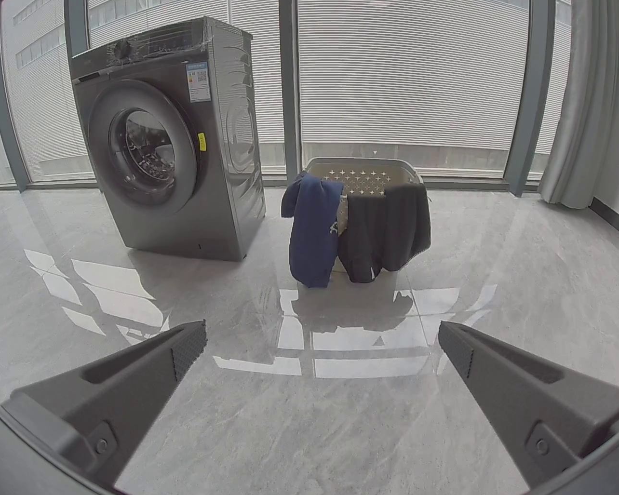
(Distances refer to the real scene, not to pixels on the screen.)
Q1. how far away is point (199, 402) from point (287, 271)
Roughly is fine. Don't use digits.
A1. five hundred twelve millimetres

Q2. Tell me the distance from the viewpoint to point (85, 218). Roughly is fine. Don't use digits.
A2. one thousand two hundred fifty-five millimetres

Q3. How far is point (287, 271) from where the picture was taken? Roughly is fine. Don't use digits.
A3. nine hundred thirty millimetres

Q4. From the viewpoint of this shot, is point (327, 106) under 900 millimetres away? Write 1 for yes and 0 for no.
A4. 0

